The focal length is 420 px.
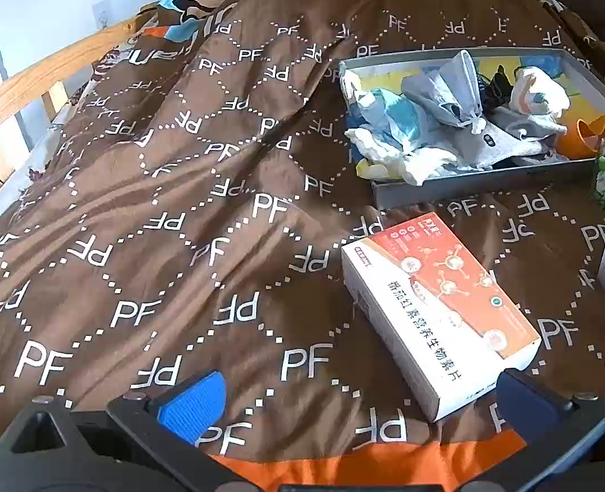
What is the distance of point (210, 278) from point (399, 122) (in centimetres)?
24.8

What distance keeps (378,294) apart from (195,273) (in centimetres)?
14.3

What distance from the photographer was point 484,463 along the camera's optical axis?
0.205 meters

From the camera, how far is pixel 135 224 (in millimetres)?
357

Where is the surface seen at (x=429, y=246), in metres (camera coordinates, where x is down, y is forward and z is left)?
(0.000, 0.289, -0.090)

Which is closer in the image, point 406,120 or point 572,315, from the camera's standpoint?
point 572,315

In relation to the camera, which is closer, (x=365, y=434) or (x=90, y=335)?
(x=365, y=434)

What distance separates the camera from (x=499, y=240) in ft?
1.111

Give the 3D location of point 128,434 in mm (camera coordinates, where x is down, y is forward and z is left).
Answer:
(39, 79, 39)

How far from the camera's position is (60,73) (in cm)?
63.9

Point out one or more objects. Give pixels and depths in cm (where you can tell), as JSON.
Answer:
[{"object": "wooden bed rail", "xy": [1, 103]}, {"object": "brown quilt", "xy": [176, 220], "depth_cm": 37.6}]

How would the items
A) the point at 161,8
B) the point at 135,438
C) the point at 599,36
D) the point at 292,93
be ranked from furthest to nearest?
the point at 161,8
the point at 599,36
the point at 292,93
the point at 135,438

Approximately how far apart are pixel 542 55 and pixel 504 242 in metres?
0.409

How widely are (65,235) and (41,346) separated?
10.7cm

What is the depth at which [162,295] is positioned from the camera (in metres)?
0.306

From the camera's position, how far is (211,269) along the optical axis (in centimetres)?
33.2

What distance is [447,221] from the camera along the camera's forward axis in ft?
1.236

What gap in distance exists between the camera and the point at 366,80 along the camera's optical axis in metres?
0.558
